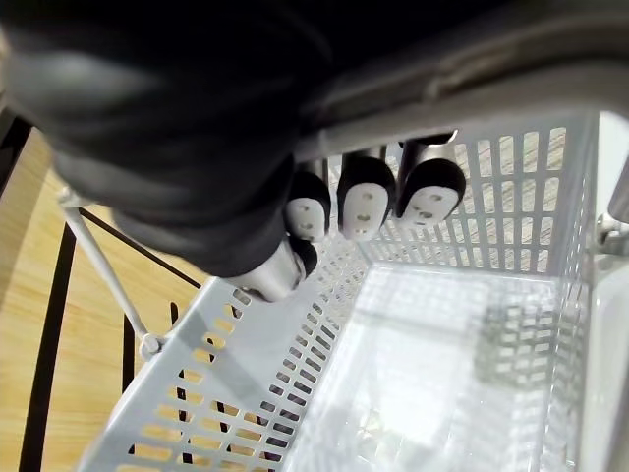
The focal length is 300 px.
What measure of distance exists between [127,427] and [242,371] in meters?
0.090

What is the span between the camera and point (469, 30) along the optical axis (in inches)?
1.77

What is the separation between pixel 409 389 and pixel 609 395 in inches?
8.48

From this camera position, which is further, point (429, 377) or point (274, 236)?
point (429, 377)

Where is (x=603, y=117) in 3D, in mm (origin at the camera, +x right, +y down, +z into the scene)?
(140, -61, 137)

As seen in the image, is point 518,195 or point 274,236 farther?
point 518,195

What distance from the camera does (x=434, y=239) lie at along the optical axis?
0.308m

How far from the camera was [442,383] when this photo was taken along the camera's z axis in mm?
284

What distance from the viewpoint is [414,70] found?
0.050 m

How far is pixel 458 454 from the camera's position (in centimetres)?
25.1

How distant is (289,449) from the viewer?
0.308 metres

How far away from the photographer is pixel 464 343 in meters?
0.292

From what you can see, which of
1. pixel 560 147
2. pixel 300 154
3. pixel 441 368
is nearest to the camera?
pixel 300 154

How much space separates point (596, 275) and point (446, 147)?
81 mm

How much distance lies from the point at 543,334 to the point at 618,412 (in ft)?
0.649

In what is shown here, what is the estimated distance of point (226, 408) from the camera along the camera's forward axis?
0.242 metres

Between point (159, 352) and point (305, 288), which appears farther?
point (305, 288)

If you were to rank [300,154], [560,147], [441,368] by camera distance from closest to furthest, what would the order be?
[300,154], [560,147], [441,368]

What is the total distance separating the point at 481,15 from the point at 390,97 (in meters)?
0.016

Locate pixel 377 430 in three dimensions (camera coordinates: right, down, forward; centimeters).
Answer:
(7.0, 17.8, 28.9)

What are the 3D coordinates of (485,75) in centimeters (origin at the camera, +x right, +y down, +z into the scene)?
(2.8, -2.7, 4.7)

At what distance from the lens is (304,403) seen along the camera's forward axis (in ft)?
1.063
